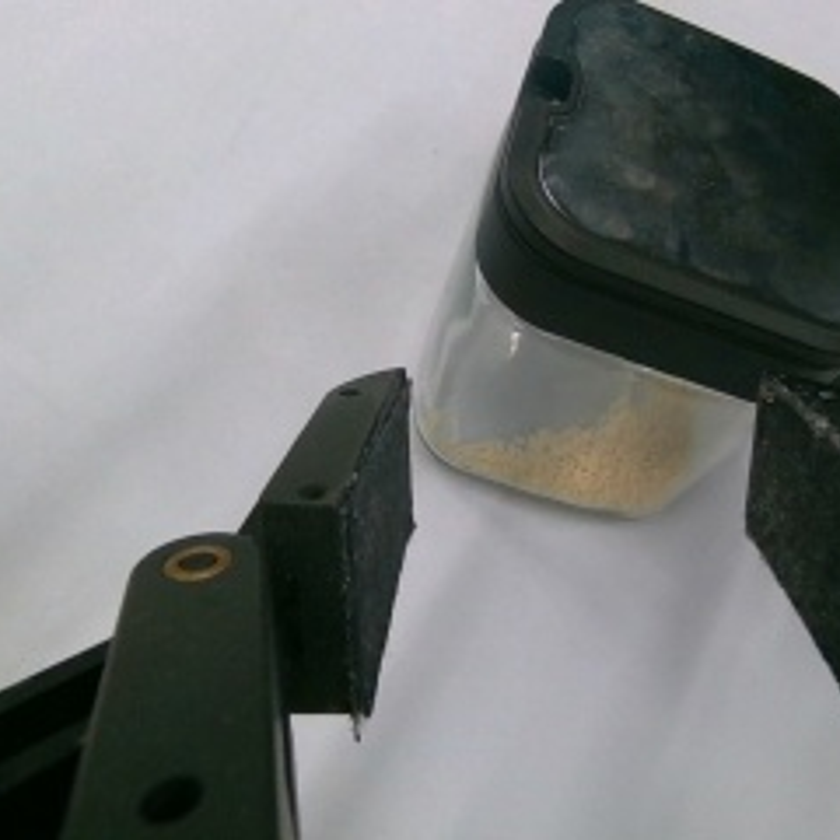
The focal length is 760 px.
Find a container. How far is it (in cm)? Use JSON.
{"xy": [701, 253], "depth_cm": 12.4}
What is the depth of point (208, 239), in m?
0.20
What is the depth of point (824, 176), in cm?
14.2
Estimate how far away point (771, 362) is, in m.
0.13
